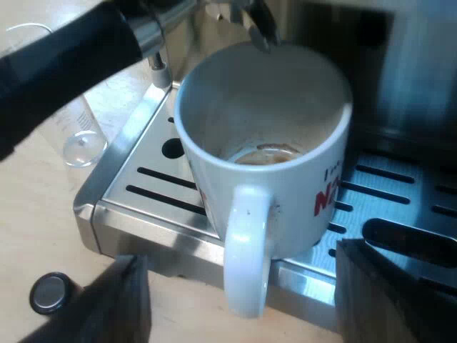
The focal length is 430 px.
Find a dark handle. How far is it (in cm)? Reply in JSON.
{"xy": [43, 75], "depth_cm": 15.2}
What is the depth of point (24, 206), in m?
0.360
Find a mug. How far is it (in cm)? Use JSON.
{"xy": [262, 118], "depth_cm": 24.8}
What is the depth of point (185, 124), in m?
0.202
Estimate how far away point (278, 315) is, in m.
0.289
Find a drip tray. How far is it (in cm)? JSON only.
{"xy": [138, 205], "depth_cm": 28.0}
